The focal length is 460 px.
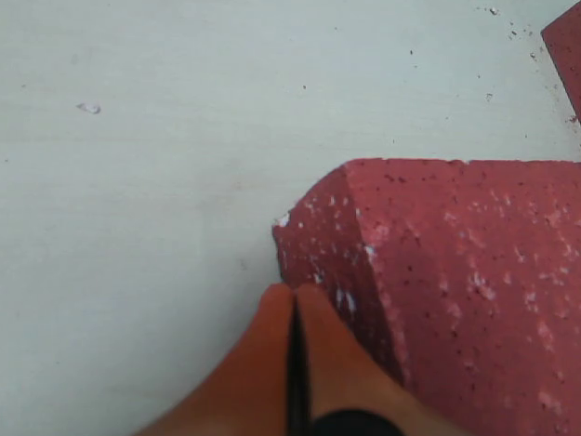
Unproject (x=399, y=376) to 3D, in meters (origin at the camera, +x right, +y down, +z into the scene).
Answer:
(0.022, 0.033, 0.096)

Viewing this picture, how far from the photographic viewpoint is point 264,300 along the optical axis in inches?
4.17

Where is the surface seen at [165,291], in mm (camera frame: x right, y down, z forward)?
(-36, 21, 134)

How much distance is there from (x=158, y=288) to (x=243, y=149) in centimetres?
5.8

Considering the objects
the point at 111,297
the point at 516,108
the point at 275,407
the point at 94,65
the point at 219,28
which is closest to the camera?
the point at 275,407

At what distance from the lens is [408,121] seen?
0.687 feet

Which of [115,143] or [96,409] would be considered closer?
[96,409]

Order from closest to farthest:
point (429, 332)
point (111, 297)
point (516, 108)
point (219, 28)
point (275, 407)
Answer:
point (275, 407) < point (429, 332) < point (111, 297) < point (219, 28) < point (516, 108)

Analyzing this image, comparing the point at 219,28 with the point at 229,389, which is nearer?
the point at 229,389

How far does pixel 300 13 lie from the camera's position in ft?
0.67

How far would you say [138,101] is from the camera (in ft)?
0.50

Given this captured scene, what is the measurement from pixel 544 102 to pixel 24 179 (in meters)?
0.27

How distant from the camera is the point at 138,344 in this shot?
0.13 metres

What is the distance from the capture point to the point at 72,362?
0.387ft

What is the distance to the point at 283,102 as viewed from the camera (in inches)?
7.07

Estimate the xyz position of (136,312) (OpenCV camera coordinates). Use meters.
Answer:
(-0.043, 0.026, 0.129)

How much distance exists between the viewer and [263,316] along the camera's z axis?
9.8 centimetres

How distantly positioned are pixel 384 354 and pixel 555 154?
20.8cm

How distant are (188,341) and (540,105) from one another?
0.24m

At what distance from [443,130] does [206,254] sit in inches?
5.32

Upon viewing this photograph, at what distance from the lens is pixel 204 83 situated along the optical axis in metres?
0.17

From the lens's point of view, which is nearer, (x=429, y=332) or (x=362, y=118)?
(x=429, y=332)

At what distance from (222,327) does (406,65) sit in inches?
6.21
